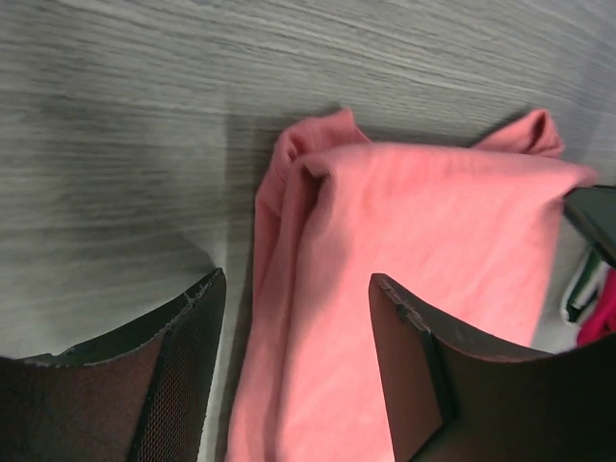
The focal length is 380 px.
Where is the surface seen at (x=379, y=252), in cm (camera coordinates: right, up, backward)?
(3.4, -0.9, -18.1)

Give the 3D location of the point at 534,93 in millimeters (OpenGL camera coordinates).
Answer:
(148, 91, -245)

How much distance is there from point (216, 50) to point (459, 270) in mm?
181

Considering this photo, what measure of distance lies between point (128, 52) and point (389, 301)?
10.6 centimetres

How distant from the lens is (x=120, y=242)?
127mm

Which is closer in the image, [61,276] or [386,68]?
[61,276]

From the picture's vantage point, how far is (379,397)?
0.705 ft

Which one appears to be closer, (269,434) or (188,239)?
(188,239)

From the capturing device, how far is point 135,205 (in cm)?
12.5

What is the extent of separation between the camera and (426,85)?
18.4 centimetres

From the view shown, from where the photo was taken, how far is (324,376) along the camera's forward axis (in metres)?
0.181

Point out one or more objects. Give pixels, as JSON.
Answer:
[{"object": "shirt", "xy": [404, 279]}]

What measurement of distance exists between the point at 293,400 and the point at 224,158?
0.111 m

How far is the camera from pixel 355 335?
18.6 centimetres

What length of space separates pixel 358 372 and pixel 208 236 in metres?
0.109

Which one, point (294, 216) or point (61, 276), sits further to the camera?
point (294, 216)

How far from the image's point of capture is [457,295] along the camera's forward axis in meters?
0.235

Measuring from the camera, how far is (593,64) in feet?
0.910
